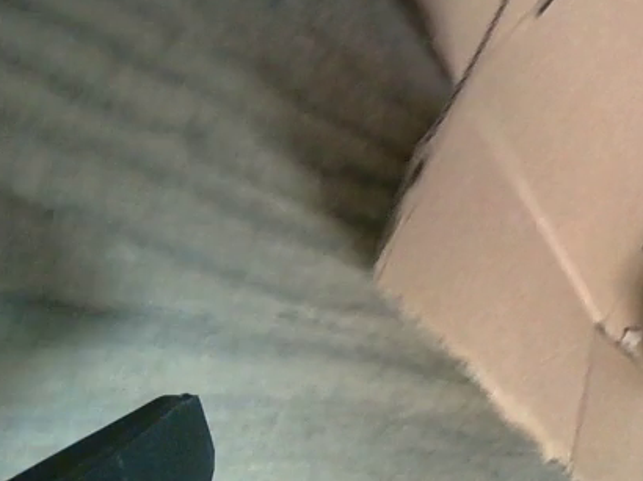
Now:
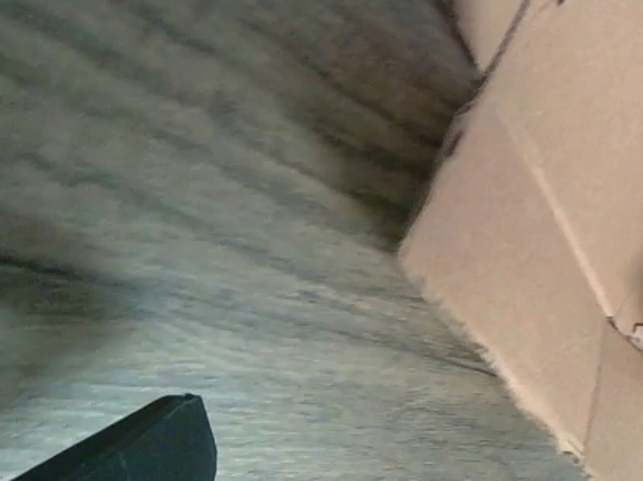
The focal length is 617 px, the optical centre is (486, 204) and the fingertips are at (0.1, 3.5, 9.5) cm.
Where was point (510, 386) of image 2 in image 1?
[493, 397]
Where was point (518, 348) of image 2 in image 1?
[500, 360]
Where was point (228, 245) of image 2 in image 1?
[205, 270]
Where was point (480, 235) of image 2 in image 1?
[459, 249]
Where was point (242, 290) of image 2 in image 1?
[220, 314]
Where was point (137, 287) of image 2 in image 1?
[112, 315]
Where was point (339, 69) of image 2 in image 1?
[313, 92]
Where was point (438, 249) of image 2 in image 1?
[415, 266]
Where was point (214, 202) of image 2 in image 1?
[189, 229]
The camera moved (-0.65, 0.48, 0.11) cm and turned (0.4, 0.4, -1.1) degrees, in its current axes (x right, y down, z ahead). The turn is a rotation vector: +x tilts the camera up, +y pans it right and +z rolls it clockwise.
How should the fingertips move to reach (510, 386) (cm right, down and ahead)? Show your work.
In image 1: (493, 397)
Lens distortion: small
Without the rotation = (493, 397) rotated by (-0.4, -0.4, 1.1) degrees = (485, 402)
Shift in x = 485 − 510 = -25 px
Pixels from centre = 485 − 486 = -1 px
Depth = (focal length × move right − pixels from centre × move ahead) / shift = (617 × (-0.65) − (-1) × 0.11) / (-25) = (-401.05 − (-0.11)) / (-25) = -400.94 / (-25) = 16.0 cm
Right of the camera = (x − centre x) × depth / focal length = (510 − 486) × 16.0 / 617 = 0.6 cm
Down from the camera = (y − centre y) × depth / focal length = (386 − 204) × 16.0 / 617 = 4.7 cm
Offset = (right, down, depth) − fingertips = (0.6, 4.7, 16.0) − (0.1, 3.5, 9.5) = (0.5, 1.2, 6.5) cm
Between the fingers? no
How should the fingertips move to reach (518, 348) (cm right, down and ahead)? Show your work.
In image 1: (500, 360)
Lens distortion: small
Without the rotation = (500, 360) rotated by (-0.4, -0.4, 1.1) degrees = (493, 365)
Shift in x = 493 − 518 = -25 px
Pixels from centre = 493 − 486 = 7 px
Depth = (focal length × move right − pixels from centre × move ahead) / shift = (617 × (-0.65) − 7 × 0.11) / (-25) = (-401.05 − 0.77) / (-25) = -401.82 / (-25) = 16.1 cm
Right of the camera = (x − centre x) × depth / focal length = (518 − 486) × 16.1 / 617 = 0.8 cm
Down from the camera = (y − centre y) × depth / focal length = (348 − 204) × 16.1 / 617 = 3.8 cm
Offset = (right, down, depth) − fingertips = (0.8, 3.8, 16.1) − (0.1, 3.5, 9.5) = (0.7, 0.3, 6.6) cm
Between the fingers? no
